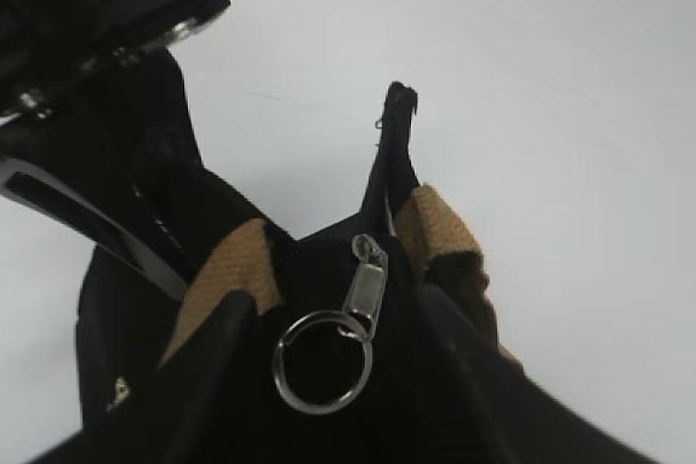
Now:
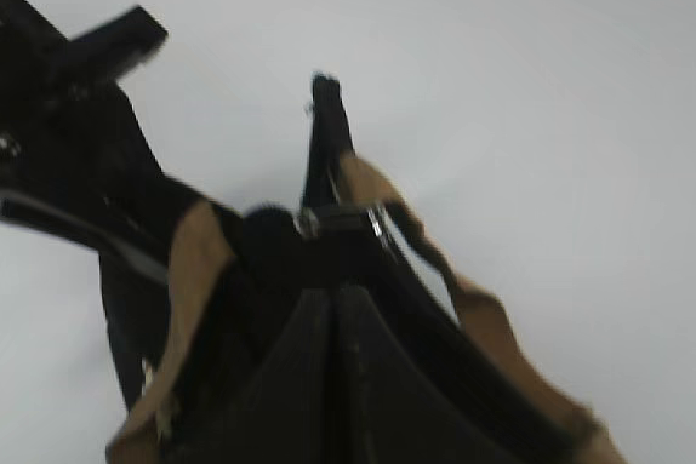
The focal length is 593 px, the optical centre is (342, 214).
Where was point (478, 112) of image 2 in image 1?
[512, 148]
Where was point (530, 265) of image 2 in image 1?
[545, 326]
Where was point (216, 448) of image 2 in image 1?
on the gripper
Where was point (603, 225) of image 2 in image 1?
[624, 296]
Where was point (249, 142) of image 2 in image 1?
[265, 130]
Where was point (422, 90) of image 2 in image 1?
[458, 112]
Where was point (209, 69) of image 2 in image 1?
[233, 40]
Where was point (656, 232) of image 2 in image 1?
[676, 313]
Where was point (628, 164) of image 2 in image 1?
[656, 235]
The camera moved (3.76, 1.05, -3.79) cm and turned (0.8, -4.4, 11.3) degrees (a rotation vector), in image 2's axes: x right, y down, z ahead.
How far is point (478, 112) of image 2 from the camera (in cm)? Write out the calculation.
Same point in image 1: (512, 148)
Lens distortion: small
With the camera's turn undone = (512, 148) rotated by (-0.8, 4.4, -11.3) degrees = (546, 118)
Parallax in x = 546 − 478 = 68 px
Pixels from centre = 546 − 342 = 204 px
Depth = (focal length × move right − pixels from centre × move ahead) ÷ parallax = (593 × 3.76 − 204 × (-3.79)) ÷ 68 = (2229.68 − (-773.16)) ÷ 68 = 3002.84 ÷ 68 = 44.2 cm
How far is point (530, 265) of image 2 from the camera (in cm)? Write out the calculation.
Same point in image 1: (545, 326)
Lens distortion: small
With the camera's turn undone = (545, 326) rotated by (-0.8, 4.4, -11.3) degrees = (617, 290)
Parallax in x = 617 − 530 = 87 px
Pixels from centre = 617 − 342 = 275 px
Depth = (focal length × move right − pixels from centre × move ahead) ÷ parallax = (593 × 3.76 − 275 × (-3.79)) ÷ 87 = (2229.68 − (-1042.25)) ÷ 87 = 3271.93 ÷ 87 = 37.6 cm
